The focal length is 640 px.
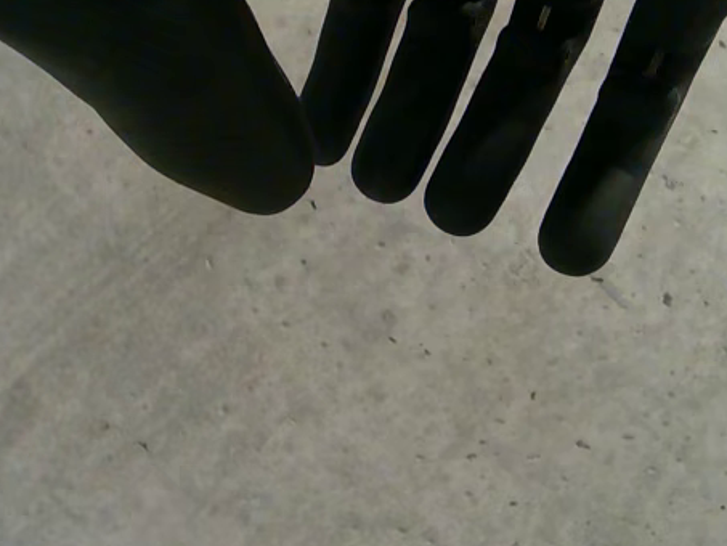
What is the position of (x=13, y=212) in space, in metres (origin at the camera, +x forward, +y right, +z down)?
(0.616, -0.339, -0.059)

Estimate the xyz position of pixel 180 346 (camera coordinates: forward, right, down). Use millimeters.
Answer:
(579, -165, 66)

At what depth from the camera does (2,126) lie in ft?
2.085

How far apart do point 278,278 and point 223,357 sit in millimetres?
86

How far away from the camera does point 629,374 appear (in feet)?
1.794

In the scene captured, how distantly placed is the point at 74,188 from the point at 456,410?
1.374 feet

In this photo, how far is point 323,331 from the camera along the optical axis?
0.574m

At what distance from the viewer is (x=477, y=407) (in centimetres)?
55.1

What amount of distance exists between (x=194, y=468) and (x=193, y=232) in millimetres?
213

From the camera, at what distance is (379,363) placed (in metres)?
0.564

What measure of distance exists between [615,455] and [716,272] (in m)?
0.188

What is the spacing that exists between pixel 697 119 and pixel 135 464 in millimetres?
606

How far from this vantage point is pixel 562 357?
554 mm

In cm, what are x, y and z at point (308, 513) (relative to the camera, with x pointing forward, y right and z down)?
(54.2, -4.6, 20.3)

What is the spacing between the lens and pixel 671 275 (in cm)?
56.1

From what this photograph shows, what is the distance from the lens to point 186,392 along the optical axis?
0.570 meters

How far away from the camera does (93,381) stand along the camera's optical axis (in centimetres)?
57.7

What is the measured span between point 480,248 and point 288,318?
0.187 metres
